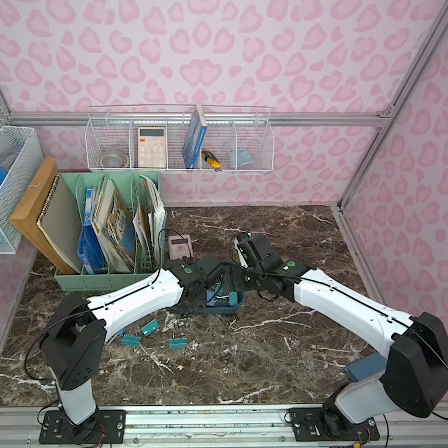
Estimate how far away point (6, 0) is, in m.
0.753
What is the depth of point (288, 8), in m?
0.776
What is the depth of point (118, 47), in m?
0.841
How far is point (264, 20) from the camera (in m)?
0.799
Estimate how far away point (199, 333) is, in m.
0.904
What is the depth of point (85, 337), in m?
0.449
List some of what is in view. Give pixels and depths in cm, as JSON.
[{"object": "clear tape roll", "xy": [109, 159], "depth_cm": 97.8}, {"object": "brown cardboard folder", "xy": [25, 218], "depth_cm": 75.0}, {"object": "blue book in basket", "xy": [197, 128], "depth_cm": 86.9}, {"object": "white orange calculator", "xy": [152, 141], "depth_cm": 95.5}, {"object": "grey spiral notebook", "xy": [61, 226], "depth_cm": 86.6}, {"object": "yellow black small tool", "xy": [214, 163], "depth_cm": 94.1}]
